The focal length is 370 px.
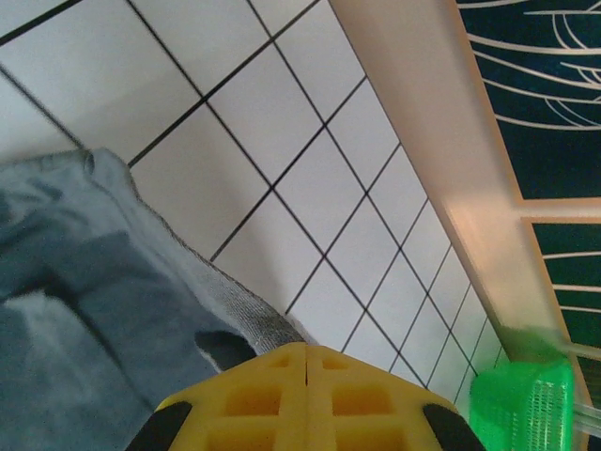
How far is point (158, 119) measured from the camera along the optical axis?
0.931 ft

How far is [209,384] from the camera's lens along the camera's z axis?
0.070m

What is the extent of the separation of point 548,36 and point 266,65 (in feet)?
0.856

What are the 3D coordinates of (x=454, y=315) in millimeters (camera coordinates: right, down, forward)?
(251, 141, 598)

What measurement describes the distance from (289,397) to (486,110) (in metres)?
0.443

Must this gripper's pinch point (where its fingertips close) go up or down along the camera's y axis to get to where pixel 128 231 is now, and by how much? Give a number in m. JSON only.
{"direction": "up", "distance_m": 0.031}

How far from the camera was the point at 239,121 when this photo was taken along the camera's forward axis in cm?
33.1

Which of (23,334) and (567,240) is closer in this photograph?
(23,334)

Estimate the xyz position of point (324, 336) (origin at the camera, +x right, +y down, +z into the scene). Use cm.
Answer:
(2.8, 11.9, 40.6)

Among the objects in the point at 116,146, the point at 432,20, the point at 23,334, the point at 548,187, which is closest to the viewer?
the point at 23,334

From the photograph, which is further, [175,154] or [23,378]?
[175,154]

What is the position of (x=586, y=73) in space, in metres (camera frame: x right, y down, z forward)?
(0.268, -0.143, 0.343)

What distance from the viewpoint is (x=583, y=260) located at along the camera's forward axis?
0.503m

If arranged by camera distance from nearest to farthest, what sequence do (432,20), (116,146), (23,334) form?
(23,334) < (116,146) < (432,20)

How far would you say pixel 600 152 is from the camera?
0.387 metres

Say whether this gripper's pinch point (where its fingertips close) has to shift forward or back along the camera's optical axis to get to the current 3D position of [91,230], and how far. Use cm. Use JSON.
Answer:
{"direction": "forward", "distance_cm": 16.0}

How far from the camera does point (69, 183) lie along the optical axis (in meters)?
0.240

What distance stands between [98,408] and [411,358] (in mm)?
404

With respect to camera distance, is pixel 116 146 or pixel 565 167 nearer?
pixel 116 146

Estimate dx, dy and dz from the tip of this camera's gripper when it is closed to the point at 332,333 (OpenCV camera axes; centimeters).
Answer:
(3.7, 8.3, 32.1)

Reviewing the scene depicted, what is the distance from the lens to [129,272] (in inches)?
10.69

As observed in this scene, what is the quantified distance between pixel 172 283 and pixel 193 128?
0.126m

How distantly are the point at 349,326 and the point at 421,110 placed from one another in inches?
10.87

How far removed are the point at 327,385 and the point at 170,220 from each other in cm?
24.8

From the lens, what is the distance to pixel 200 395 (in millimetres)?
66

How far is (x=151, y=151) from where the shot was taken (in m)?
0.281

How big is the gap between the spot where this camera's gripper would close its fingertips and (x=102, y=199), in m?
0.218
